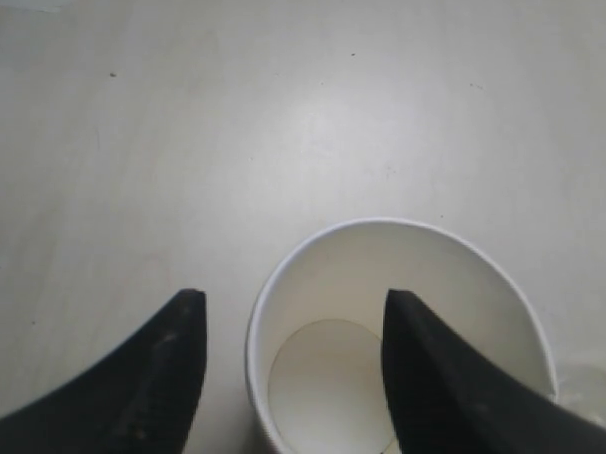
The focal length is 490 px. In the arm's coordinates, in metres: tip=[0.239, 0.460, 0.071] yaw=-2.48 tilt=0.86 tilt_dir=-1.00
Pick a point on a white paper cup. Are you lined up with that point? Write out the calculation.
White paper cup: at (327, 374)
Spot straight below the gripper: (273, 373)
Gap right in the picture ≈ 0.021 m
Gap up in the picture ≈ 0.000 m
Picture right, in the arm's axes = (cos(yaw), sin(yaw)) = (cos(-2.48), sin(-2.48)) = (-0.789, -0.614)
Picture up, in the arm's axes = (-sin(yaw), cos(yaw)) = (0.614, -0.789)
Move = gap right × picture right + gap up × picture up = 0.021 × (-0.789, -0.614) + 0.000 × (0.614, -0.789) = (-0.017, -0.013) m
Target = tip + move = (0.239, 0.460) + (-0.017, -0.013) = (0.222, 0.447) m
Length of the move = √((-0.017)² + (-0.013)²) = 0.021 m
Lined up (within 0.02 m)? 0.021 ≥ 0.02, so no
